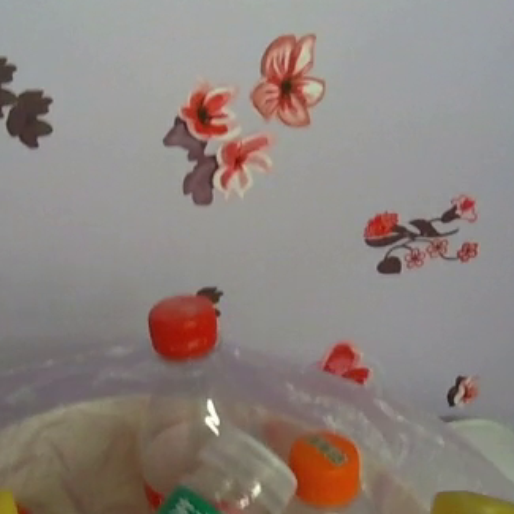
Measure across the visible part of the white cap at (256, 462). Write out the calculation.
Actual size ≈ 1.6 cm
Edge pixels: (242, 481), (267, 449)
Size in pixels = √((267 − 242)² + (481 − 449)²) = 41 px
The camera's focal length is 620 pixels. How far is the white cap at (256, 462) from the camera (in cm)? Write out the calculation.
Depth = focal length × actual size / size in pixels = 620 × 1.6 / 41 = 24.2 cm
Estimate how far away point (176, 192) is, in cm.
49.8
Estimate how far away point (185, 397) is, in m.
0.314
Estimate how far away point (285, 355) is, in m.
0.603
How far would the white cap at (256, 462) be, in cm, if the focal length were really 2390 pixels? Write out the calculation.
Depth = focal length × actual size / size in pixels = 2390 × 1.6 / 41 = 93.3 cm
